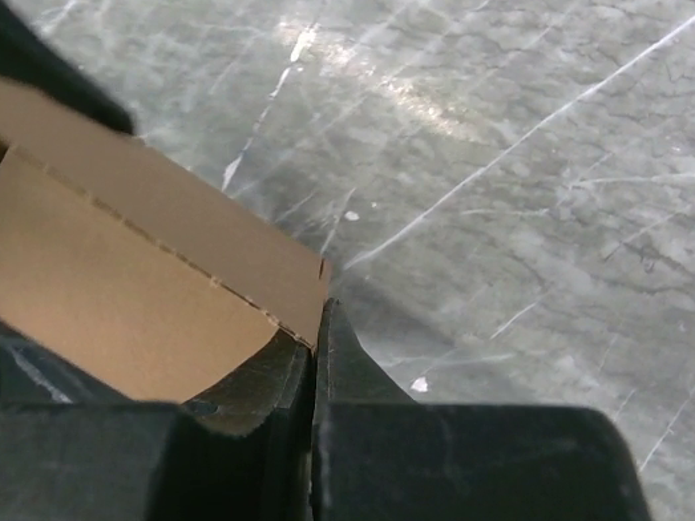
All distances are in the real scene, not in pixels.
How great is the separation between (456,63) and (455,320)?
0.14 meters

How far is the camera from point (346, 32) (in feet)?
1.01

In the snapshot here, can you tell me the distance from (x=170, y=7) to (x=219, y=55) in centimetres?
5.3

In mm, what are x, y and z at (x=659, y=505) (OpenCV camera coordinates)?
(159, 125, 270)

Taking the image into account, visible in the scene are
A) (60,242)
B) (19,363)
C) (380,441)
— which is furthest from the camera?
(19,363)

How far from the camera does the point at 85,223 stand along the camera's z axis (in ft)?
0.51

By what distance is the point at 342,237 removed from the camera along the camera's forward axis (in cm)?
31.6

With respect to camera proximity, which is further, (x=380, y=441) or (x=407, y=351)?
(x=407, y=351)

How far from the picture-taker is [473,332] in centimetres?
29.5

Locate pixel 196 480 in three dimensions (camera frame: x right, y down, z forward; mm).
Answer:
(-11, 16, 38)

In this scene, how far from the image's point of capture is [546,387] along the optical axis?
0.932 ft

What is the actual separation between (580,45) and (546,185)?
7.4cm

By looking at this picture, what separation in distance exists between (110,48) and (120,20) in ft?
0.07

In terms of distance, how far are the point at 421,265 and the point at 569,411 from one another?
0.27 meters

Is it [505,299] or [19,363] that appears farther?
[19,363]

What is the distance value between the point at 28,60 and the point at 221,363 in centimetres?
12.7

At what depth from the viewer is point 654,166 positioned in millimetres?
264

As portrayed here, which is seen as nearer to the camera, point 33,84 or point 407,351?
point 33,84

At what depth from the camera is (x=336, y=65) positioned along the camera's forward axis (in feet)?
1.02

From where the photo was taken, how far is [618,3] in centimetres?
26.5

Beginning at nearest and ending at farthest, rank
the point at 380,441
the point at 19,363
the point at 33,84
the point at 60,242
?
the point at 380,441, the point at 60,242, the point at 33,84, the point at 19,363

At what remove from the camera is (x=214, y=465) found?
1.70 inches

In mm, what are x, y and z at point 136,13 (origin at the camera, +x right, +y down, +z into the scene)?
(-148, -172, 355)
